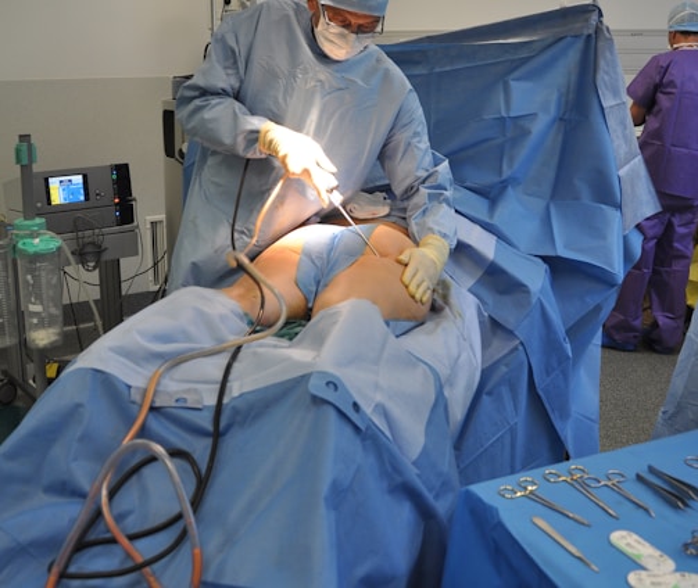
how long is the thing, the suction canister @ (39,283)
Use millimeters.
Around 328 millimeters, longest side.

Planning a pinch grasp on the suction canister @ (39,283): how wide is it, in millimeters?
I'd say 107 millimeters.

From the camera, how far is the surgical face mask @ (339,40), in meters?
It's roughly 2.491 meters from the lens.

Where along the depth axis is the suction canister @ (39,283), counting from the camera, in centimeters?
It's roughly 296.1 centimeters from the lens.

